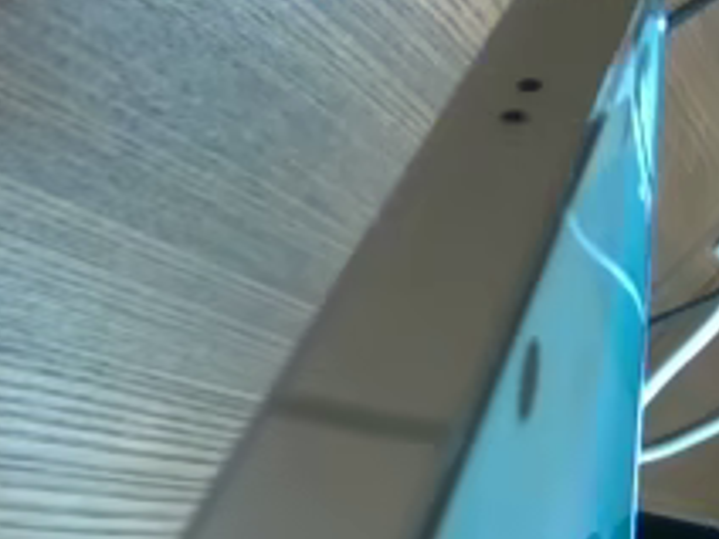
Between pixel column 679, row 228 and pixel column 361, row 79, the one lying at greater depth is pixel column 679, row 228.
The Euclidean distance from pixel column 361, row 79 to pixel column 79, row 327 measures 9cm.
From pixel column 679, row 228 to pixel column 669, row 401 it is 16cm.
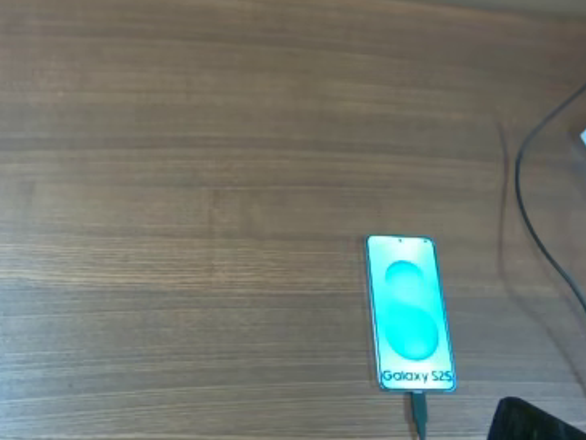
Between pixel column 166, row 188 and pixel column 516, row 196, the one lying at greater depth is pixel column 516, row 196.
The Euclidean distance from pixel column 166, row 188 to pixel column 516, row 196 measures 37cm.
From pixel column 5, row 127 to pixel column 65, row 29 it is 13cm.
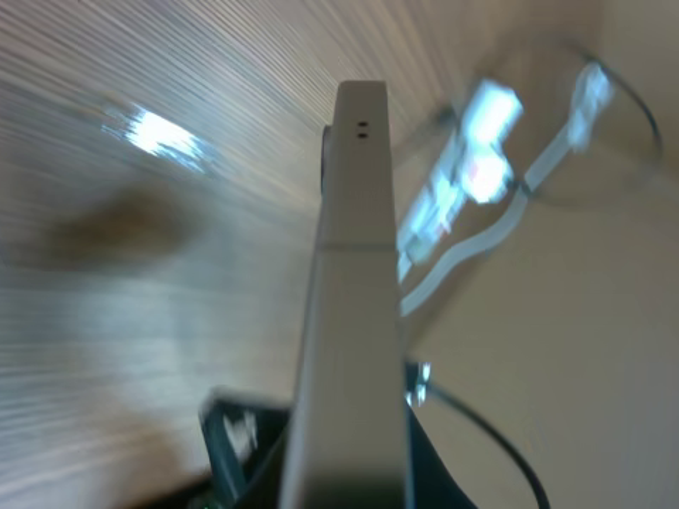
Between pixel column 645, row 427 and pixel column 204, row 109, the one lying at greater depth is pixel column 645, row 427.
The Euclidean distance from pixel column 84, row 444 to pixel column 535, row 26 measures 54cm.
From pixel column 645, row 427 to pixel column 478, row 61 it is 70cm.
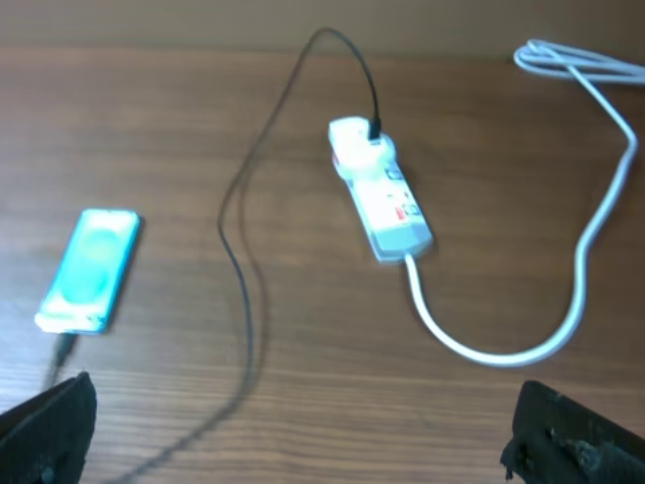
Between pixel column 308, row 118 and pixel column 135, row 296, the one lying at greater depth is pixel column 308, row 118.
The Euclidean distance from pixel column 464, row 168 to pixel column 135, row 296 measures 42cm.
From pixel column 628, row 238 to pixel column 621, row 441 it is 55cm.
